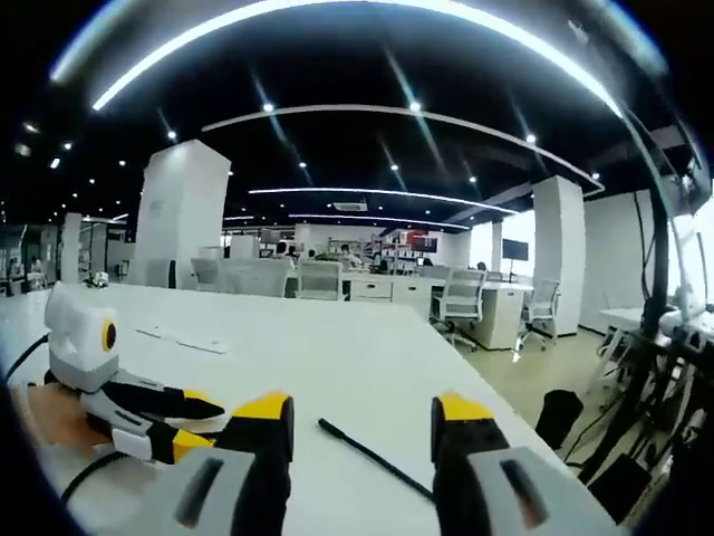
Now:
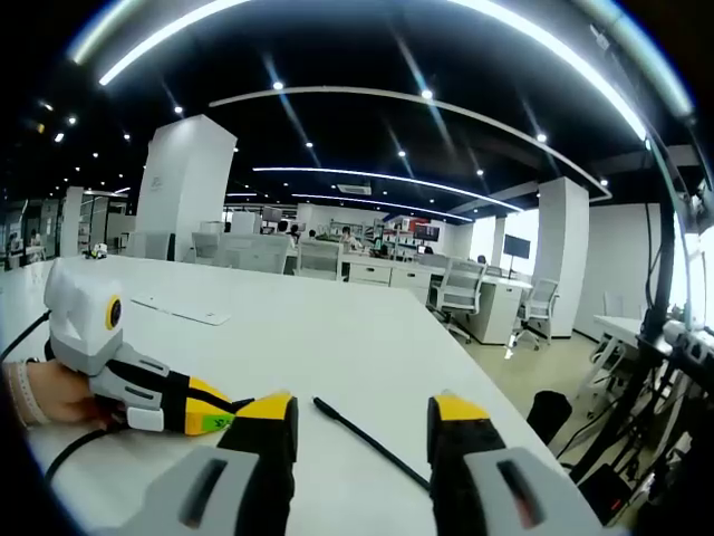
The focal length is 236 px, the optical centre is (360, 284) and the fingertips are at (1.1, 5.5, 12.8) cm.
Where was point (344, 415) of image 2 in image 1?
[349, 435]
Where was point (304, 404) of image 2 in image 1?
[308, 425]
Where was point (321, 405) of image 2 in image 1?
[327, 426]
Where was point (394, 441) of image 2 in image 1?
[398, 456]
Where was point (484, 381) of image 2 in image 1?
[487, 390]
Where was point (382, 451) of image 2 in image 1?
[386, 466]
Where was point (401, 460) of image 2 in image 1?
[404, 473]
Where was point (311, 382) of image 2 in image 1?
[315, 402]
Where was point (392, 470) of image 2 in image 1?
[395, 483]
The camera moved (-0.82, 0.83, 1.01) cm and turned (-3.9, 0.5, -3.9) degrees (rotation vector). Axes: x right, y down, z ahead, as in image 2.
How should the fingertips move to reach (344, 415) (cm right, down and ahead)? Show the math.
In image 1: (349, 435)
Lens distortion: too large to triangulate
Depth by eye: about 21.0 cm
Right of the camera: about -1.6 cm
Down from the camera: about 13.1 cm
Offset = (right, down, depth) - fingertips = (-1.6, 13.1, 21.0) - (1.1, 5.5, 12.8) = (-2.7, 7.6, 8.2) cm
Between the fingers? no
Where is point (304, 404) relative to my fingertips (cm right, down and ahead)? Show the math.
In image 1: (308, 425)
Lens distortion: too large to triangulate
Depth by eye: about 21.8 cm
Right of the camera: about -5.8 cm
Down from the camera: about 12.5 cm
Offset = (right, down, depth) - fingertips = (-5.8, 12.5, 21.8) - (1.1, 5.5, 12.8) = (-6.9, 7.0, 9.0) cm
Between the fingers? no
